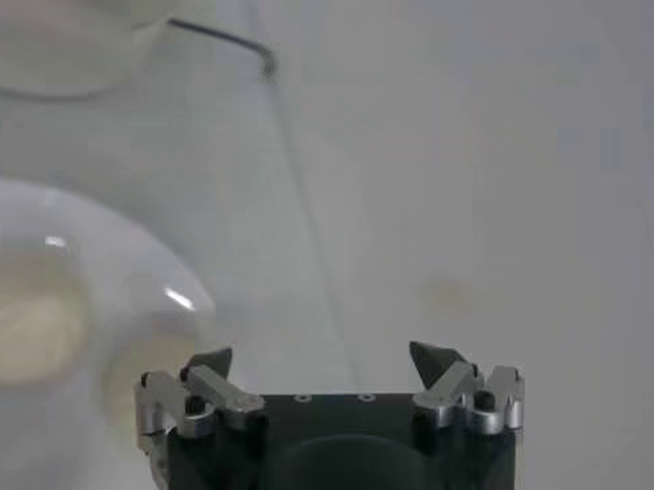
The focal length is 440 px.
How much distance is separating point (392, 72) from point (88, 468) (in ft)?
1.60

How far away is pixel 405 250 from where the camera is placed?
51.4 centimetres

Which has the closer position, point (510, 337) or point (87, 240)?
point (87, 240)

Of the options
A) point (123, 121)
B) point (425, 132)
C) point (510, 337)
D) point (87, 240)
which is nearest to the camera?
point (87, 240)

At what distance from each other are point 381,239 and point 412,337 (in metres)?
0.12

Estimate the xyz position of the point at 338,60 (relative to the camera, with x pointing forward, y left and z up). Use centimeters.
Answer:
(56.4, -1.5, 23.5)

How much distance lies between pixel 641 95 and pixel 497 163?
0.417 ft

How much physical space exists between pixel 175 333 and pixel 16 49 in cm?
25.8

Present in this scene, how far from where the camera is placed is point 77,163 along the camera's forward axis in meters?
0.35

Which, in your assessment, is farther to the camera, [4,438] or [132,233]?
[132,233]

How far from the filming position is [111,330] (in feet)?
1.04

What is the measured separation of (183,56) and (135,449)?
1.358 ft

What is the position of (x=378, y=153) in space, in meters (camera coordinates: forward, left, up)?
(0.533, -0.062, 0.109)

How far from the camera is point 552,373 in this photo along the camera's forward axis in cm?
43.0

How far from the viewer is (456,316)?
48.1 centimetres

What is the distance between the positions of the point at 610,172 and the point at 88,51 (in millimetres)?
487

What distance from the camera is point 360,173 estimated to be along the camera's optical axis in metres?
0.55

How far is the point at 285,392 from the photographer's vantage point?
44.1cm

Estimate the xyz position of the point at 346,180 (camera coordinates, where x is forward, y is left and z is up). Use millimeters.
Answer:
(558, -24, 81)

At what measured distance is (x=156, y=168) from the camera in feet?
1.35

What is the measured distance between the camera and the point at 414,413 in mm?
156

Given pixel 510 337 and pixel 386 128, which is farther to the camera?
pixel 386 128

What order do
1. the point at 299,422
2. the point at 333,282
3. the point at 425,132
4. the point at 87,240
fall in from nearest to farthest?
the point at 299,422 → the point at 87,240 → the point at 425,132 → the point at 333,282
